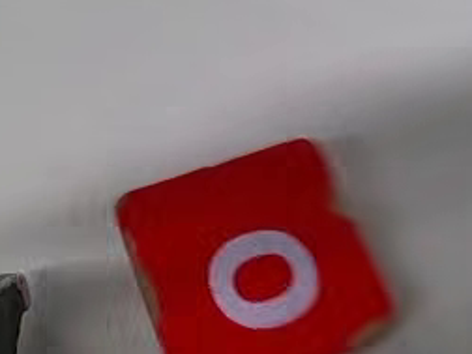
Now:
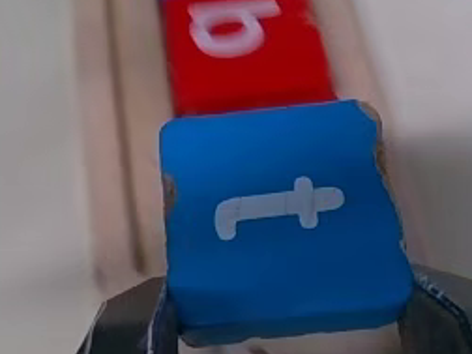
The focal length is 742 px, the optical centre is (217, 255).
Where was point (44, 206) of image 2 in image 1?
out of view
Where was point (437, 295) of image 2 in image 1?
on the gripper
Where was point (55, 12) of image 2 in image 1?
out of view
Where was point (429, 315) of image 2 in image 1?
on the gripper
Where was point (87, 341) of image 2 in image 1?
on the gripper
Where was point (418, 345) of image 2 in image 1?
on the gripper
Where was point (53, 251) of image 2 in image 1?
out of view
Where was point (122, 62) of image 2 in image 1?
out of view
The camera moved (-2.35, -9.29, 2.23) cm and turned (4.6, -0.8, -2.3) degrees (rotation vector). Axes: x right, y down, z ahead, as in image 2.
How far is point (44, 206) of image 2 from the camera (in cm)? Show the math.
Same point in image 1: out of view, so can't triangulate
Estimated depth ~ 13.7 cm
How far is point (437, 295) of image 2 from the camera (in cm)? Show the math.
Same point in image 1: it moves with the camera, so can't triangulate
Estimated depth ~ 8.6 cm
